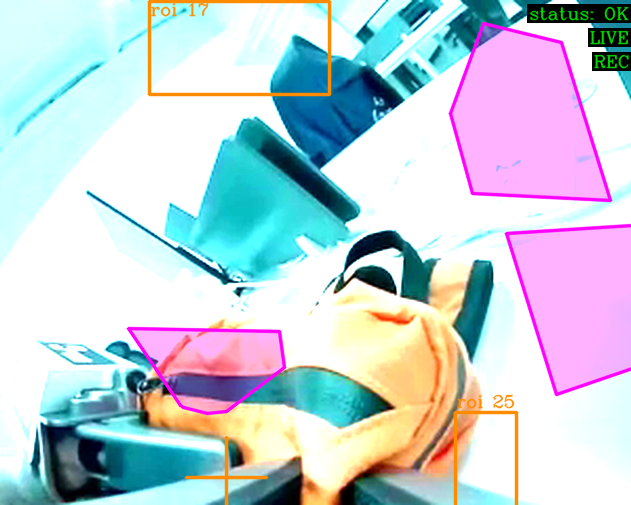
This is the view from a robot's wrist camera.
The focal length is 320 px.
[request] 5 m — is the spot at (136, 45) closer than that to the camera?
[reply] Yes
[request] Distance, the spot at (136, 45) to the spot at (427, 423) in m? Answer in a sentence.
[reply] The direct distance between the spot at (136, 45) and the spot at (427, 423) works out to 4.56 m.
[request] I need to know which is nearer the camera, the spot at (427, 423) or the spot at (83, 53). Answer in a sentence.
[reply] For the spot at (427, 423) versus the spot at (83, 53), closer to the camera is the spot at (427, 423).
